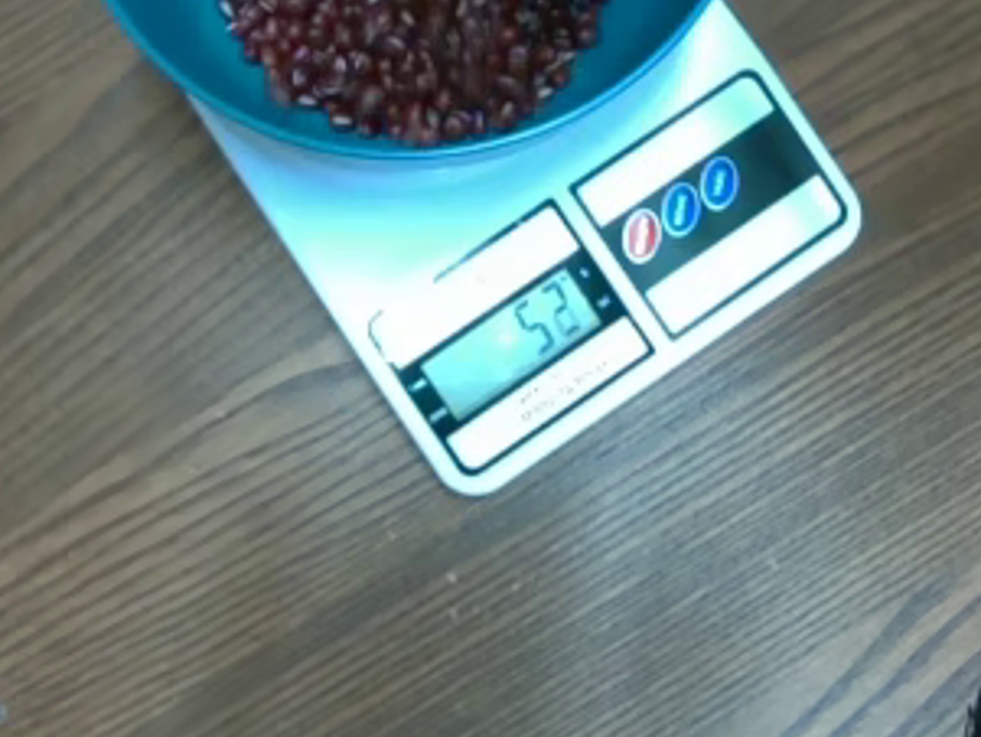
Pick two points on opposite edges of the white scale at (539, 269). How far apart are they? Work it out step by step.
Real size ≈ 15.0 cm
Edges: (330, 308), (744, 36)
Apparent size = √((744 - 330)² + (308 - 36)²) = 495 px
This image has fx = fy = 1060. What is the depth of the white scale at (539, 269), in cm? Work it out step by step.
Distance from the camera = focal length · real size / apparent size = 1060 · 15.0 / 495 = 32.1 cm
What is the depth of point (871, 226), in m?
0.336
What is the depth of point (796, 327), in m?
0.332
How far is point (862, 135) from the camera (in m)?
0.340
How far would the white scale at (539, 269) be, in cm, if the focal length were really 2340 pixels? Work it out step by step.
Distance from the camera = focal length · real size / apparent size = 2340 · 15.0 / 495 = 70.9 cm
